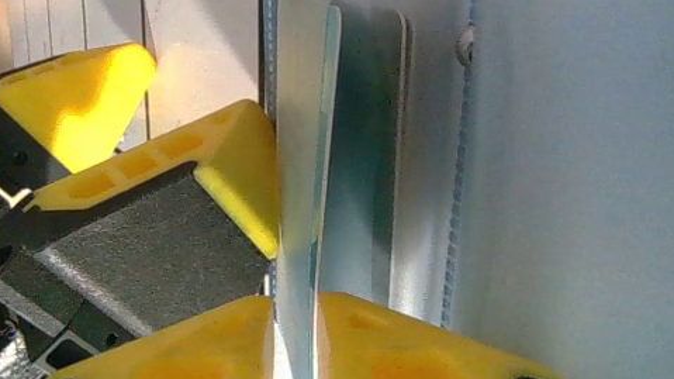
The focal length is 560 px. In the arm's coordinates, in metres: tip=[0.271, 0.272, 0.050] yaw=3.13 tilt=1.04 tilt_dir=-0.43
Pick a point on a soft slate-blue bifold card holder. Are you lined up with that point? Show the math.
Soft slate-blue bifold card holder: pixel (591, 197)
Where the gripper would land if it went straight down: (417, 282)
Gap right in the picture ≈ 0.032 m
Gap up in the picture ≈ 0.022 m
Picture right, in the arm's axes = (cos(yaw), sin(yaw)) = (cos(3.13), sin(3.13)) = (-1.000, 0.012)
Picture up, in the arm's axes = (-sin(yaw), cos(yaw)) = (-0.012, -1.000)
Move = gap right × picture right + gap up × picture up = 0.032 × (-1.000, 0.012) + 0.022 × (-0.012, -1.000) = (-0.032, -0.022) m
New position = tip + move = (0.271, 0.272) + (-0.032, -0.022) = (0.239, 0.250) m
Distance to move = √((-0.032)² + (-0.022)²) = 0.039 m
Lined up (within 0.02 m)? 0.039 ≥ 0.02, so no
